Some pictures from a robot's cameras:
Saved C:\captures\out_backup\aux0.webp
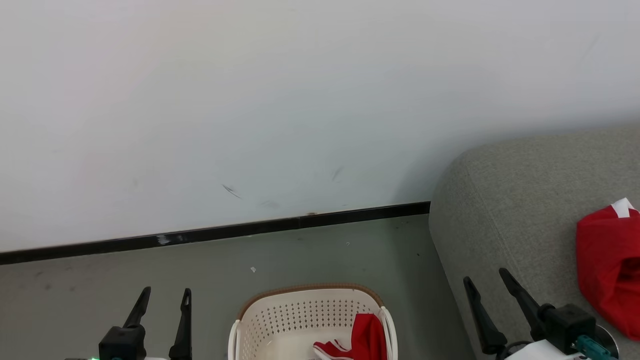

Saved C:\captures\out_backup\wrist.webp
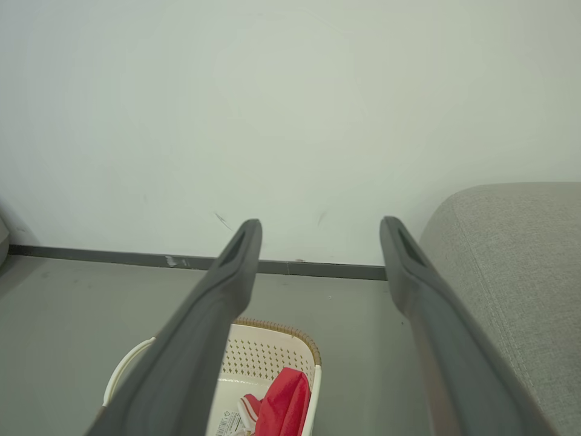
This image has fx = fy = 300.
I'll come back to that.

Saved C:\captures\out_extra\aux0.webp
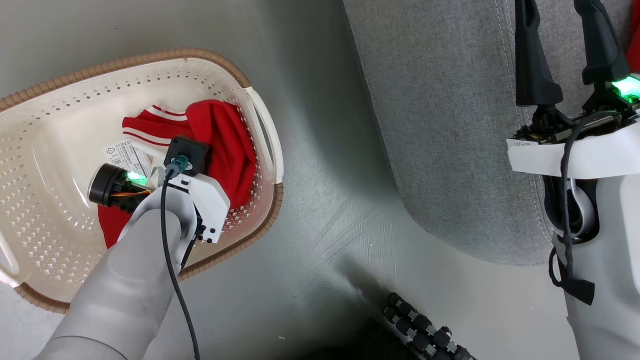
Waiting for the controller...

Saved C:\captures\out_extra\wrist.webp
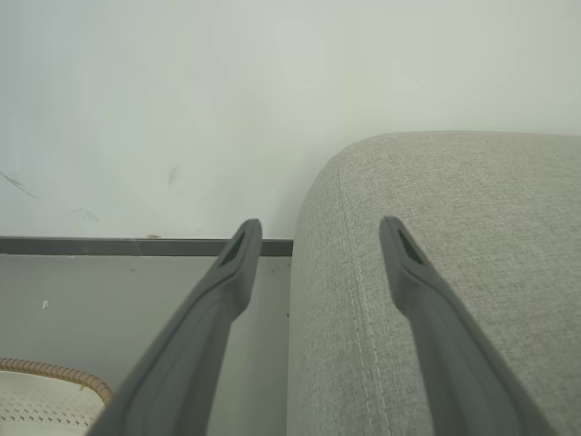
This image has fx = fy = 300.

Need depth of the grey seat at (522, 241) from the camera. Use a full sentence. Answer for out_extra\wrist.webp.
The grey seat at (522, 241) lies at roughly 16cm from the camera.
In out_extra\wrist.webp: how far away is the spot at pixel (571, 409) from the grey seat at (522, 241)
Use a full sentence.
Taking depth into account, the grey seat at (522, 241) and the spot at pixel (571, 409) are 8cm apart.
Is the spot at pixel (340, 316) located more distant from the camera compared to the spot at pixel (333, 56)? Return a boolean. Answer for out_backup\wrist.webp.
true
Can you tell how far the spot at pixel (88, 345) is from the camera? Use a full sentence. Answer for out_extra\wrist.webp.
Measured from the camera, the spot at pixel (88, 345) is 48cm away.
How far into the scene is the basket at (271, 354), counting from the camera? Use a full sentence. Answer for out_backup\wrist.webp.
As far as I can tell, the basket at (271, 354) is 54cm from the camera.
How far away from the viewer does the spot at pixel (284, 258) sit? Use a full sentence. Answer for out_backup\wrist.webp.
The camera is separated from the spot at pixel (284, 258) by 80cm.
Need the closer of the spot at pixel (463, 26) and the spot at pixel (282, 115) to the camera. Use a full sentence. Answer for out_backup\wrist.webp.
Depth-wise, of the spot at pixel (463, 26) and the spot at pixel (282, 115), the nearer is the spot at pixel (463, 26).
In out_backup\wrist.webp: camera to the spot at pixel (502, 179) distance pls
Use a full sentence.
The distance from the camera to the spot at pixel (502, 179) is 54cm.
